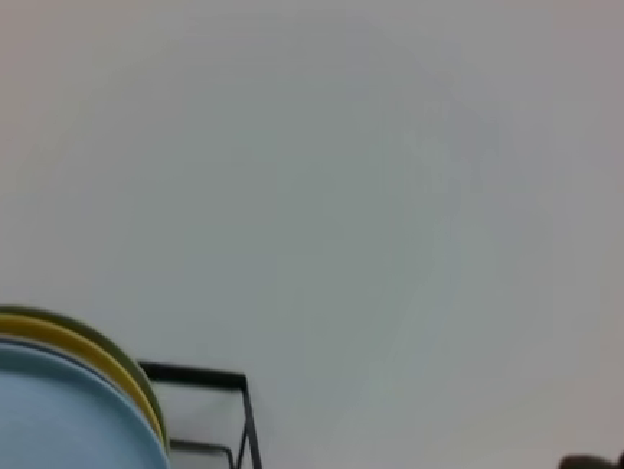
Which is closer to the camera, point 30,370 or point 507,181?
point 30,370

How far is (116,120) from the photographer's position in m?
0.511

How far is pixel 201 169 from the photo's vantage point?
20.70 inches

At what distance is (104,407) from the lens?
0.412 m

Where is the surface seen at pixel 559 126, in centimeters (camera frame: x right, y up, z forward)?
(14.8, 6.4, 54.5)

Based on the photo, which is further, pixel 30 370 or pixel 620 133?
pixel 620 133

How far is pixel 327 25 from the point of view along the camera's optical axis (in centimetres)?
51.0

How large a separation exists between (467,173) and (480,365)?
134mm

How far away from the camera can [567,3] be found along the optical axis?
1.718 feet

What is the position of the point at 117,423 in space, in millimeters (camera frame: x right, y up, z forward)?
(-94, -91, 416)

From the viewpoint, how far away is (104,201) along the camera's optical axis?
1.720 feet

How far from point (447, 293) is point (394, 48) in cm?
16.1

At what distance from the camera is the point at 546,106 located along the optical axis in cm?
54.0

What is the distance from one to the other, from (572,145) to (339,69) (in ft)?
0.496

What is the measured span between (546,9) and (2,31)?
308 millimetres

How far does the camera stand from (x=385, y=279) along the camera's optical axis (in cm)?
56.7

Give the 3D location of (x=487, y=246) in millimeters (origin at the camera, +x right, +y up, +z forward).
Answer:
(112, -8, 567)

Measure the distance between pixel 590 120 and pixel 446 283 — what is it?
0.428 feet

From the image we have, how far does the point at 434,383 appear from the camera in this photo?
23.34 inches

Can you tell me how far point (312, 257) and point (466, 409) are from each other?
0.510 feet
